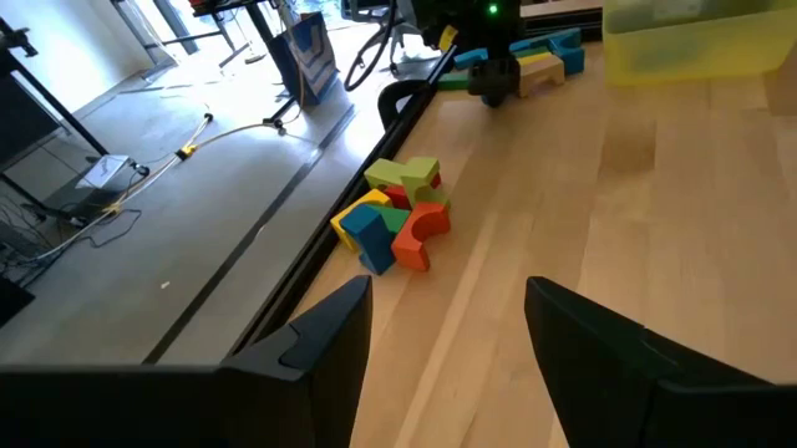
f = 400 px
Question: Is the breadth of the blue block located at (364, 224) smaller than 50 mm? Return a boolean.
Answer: true

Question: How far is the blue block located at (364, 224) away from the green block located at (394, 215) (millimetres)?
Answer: It comes to 50 mm.

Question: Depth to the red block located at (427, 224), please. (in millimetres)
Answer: 390 mm, roughly.

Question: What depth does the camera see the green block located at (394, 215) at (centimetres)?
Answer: 39.6 cm.

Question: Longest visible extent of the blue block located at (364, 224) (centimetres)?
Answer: Estimated 6.5 cm.

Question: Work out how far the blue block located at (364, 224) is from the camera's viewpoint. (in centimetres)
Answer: 35.4 cm.

